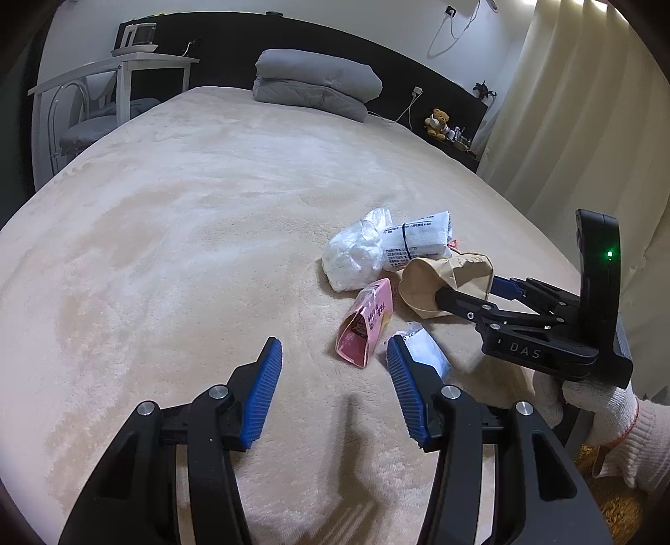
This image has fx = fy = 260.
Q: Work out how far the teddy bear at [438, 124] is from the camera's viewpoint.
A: 1.698 m
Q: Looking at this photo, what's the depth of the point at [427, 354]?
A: 0.164 m
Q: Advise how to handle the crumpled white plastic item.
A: Pinch it gently from above.
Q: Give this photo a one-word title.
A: Litter
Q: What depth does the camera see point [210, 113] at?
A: 0.598 m
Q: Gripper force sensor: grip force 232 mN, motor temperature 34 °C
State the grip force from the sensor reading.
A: The grip force is 232 mN.
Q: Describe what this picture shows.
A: A gloved hand holds a black gripper over a small pile of wrappers and crumpled packaging on a pale, bed-like surface, with folded grey bedding and a curtain behind.
